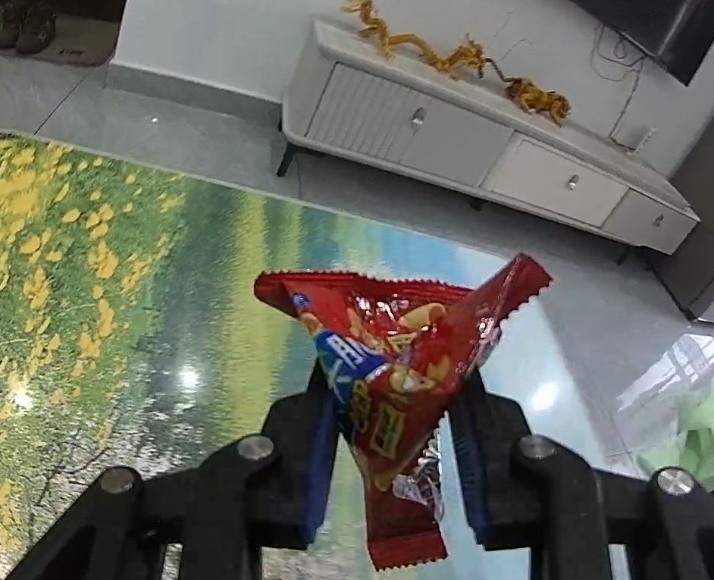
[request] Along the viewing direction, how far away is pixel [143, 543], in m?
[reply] 0.07 meters
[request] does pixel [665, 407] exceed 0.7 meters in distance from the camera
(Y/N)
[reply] Y
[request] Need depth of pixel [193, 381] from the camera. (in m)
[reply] 0.27 meters
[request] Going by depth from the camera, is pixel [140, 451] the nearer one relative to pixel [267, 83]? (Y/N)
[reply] Y
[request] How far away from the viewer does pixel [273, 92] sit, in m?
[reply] 1.41 meters
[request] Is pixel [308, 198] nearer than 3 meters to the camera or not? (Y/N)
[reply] Y
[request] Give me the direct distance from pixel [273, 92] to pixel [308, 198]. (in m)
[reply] 0.43 meters
